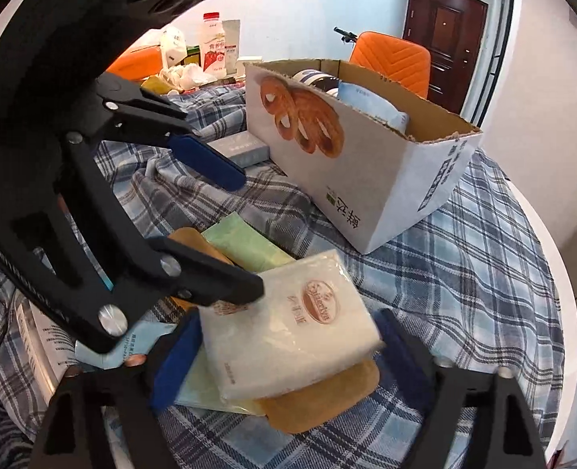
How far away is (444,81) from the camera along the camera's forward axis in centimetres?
266.1

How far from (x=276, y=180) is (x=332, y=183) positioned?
0.192 ft

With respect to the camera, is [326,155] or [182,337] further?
[326,155]

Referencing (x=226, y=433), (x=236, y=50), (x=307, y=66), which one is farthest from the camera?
(x=236, y=50)

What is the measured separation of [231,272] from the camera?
9.1 cm

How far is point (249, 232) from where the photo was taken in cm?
16.7

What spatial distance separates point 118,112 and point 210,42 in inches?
21.37

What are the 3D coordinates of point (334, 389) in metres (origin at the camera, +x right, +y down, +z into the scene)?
(0.022, 0.074, 0.098)

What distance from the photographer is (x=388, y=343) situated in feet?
0.29

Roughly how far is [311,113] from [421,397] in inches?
6.98

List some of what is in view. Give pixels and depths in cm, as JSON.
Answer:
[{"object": "amber soap case", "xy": [324, 396], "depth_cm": 9.6}, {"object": "white plastic-wrapped tissue pack", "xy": [292, 337], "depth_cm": 9.6}]

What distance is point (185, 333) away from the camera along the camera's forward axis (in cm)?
8.5

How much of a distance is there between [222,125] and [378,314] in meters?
0.25

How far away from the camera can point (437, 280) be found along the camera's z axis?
0.16 meters

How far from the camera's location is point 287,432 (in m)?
0.10

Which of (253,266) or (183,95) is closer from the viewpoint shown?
(253,266)

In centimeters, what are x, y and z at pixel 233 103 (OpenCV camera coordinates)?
(-8.7, -21.0, 34.5)

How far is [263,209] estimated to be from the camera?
7.59 inches
